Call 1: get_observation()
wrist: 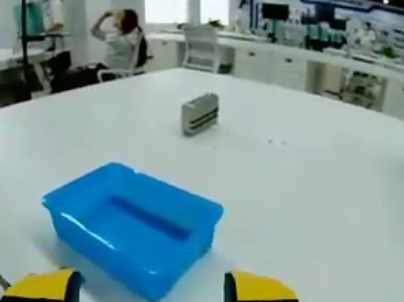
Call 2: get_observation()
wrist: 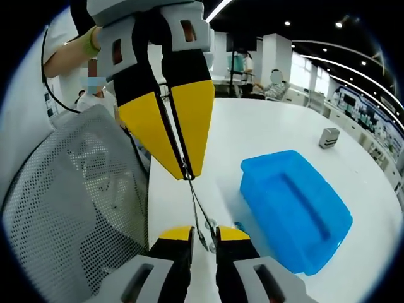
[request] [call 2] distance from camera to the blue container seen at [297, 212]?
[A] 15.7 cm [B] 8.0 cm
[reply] A
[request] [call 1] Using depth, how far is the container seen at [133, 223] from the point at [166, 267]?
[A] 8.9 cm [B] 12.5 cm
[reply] B
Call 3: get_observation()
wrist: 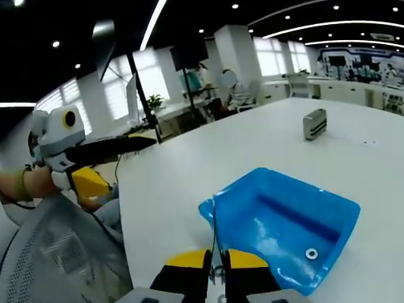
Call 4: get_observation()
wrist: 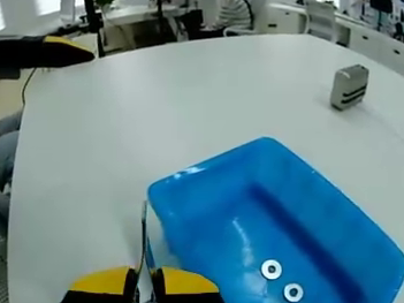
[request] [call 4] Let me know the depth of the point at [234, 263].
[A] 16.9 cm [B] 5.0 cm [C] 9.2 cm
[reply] A
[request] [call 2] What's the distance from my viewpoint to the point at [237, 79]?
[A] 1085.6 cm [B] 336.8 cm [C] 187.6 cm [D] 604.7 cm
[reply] C
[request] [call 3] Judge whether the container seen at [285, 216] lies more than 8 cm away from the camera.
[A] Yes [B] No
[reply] A
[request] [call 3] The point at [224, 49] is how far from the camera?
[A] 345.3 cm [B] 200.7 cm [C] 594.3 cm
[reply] A
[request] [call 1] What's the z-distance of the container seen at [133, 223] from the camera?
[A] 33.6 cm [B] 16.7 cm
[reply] A
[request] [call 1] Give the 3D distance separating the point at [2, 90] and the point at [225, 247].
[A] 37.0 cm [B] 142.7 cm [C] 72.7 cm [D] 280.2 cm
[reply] D
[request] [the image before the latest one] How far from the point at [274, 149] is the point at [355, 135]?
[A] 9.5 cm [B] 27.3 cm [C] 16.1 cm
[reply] B
